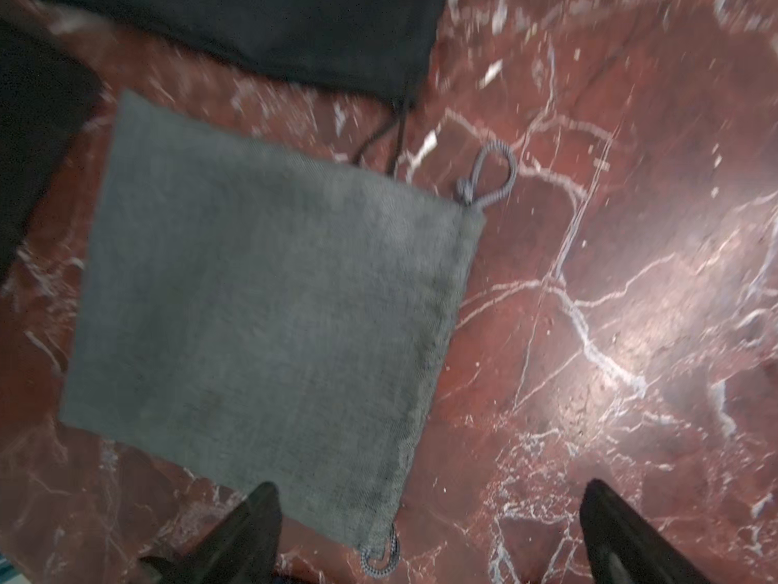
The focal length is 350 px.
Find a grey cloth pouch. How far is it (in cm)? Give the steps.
Location: (277, 270)
Endpoints: (86, 268), (435, 383)
Size in the image = √((435 - 86)² + (383 - 268)²) = 367 px
Actual size ≈ 24.8 cm
Depth = focal length · actual size / size in the image = 350 · 24.8 / 367 = 23.7 cm
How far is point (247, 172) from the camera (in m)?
0.219
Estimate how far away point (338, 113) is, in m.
0.213
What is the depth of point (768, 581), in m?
0.196
